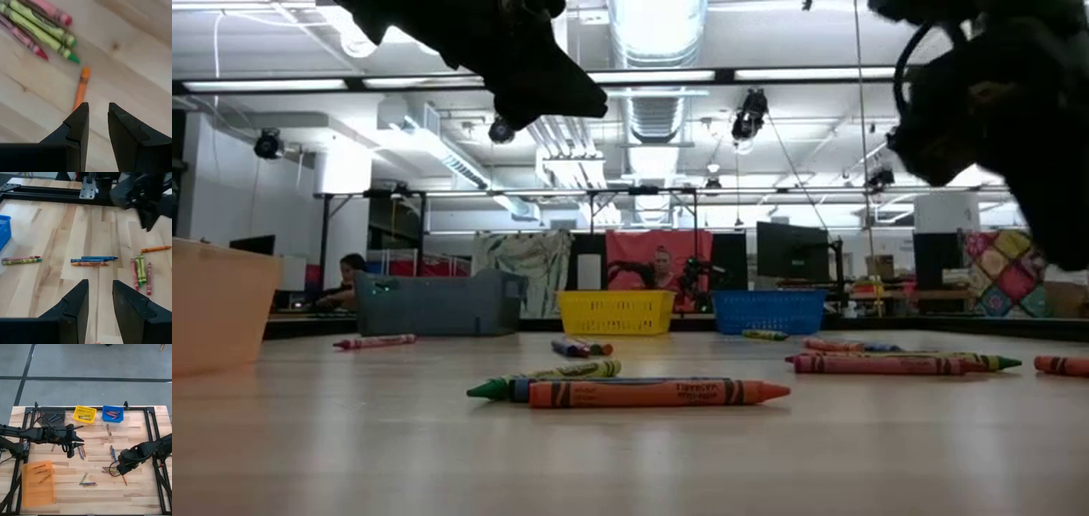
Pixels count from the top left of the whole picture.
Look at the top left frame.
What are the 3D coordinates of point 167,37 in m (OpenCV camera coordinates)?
(0.067, -0.040, 0.127)

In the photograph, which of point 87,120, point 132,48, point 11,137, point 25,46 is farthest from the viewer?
point 11,137

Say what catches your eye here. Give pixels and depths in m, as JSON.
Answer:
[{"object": "orange crayon", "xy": [80, 91], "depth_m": 0.164}]

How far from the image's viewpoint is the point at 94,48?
0.146 m

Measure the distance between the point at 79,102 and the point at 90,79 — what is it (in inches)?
1.17

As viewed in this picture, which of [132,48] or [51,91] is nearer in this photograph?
[132,48]

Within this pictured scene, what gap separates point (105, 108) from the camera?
0.569ft

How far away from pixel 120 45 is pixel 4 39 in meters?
0.119

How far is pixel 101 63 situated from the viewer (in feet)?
0.494

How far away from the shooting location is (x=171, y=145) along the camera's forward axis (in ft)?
0.143

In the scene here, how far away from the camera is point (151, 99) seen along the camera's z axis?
15.5cm

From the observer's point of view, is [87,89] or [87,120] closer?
[87,120]

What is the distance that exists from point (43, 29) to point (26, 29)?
0.062 feet

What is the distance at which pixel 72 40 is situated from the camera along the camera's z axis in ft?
0.462

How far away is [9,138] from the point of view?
0.241 m

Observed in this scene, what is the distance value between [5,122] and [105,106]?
0.151 m

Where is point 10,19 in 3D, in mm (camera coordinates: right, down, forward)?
(-72, -64, 147)

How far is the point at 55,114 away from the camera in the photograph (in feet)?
0.641
